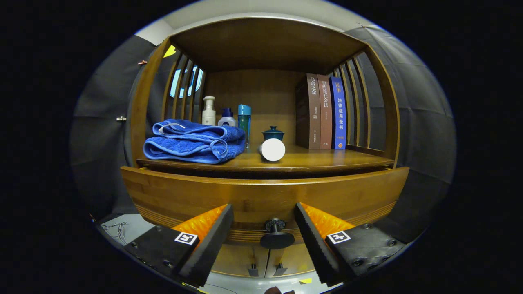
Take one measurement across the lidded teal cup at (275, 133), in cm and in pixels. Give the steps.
Actual span: about 6.7 cm
Endpoints: (262, 133), (284, 133)
Apparent span = 284 - 262 = 22 px
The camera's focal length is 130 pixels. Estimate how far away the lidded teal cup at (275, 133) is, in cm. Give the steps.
Depth = focal length * actual span / apparent span = 130 * 6.7 / 22 = 39.6 cm
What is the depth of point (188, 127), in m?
0.25
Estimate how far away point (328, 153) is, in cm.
29.3
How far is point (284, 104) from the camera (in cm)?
49.9
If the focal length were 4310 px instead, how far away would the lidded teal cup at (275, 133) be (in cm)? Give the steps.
Depth = focal length * actual span / apparent span = 4310 * 6.7 / 22 = 1312.6 cm
